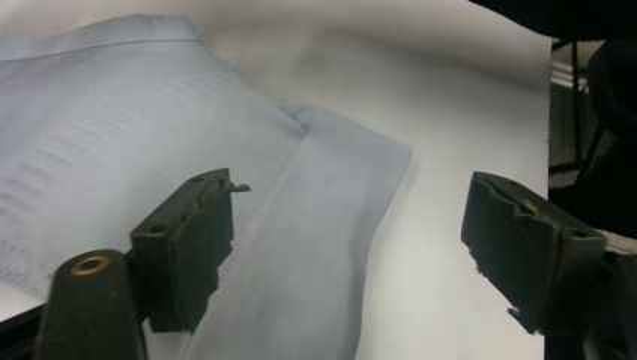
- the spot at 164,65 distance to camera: 21.9 centimetres.
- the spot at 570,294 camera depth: 6.6 centimetres.
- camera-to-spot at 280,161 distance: 18.4 centimetres.
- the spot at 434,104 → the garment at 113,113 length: 20.7 centimetres.
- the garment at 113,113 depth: 19.6 centimetres.
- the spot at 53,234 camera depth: 15.7 centimetres.
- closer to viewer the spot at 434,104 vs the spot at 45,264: The spot at 45,264.
